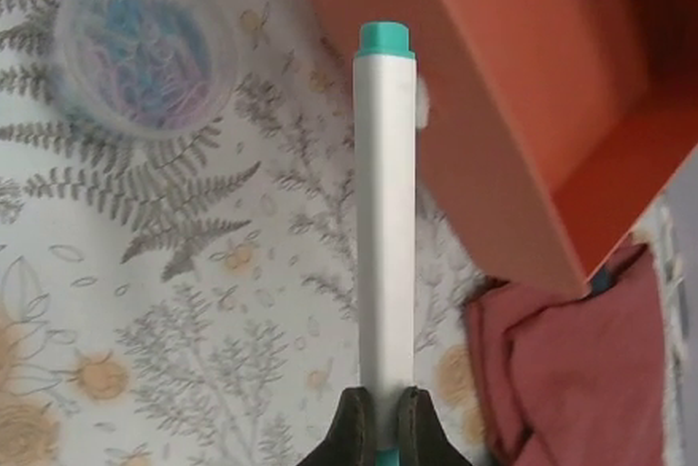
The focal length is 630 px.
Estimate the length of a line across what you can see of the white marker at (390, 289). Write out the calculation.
Real size ≈ 1.3 cm
Edge pixels: (358, 289), (414, 289)
Apparent size = 414 - 358 = 56 px
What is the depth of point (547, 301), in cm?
40.9
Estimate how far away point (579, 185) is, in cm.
30.0
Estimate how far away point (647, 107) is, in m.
0.319
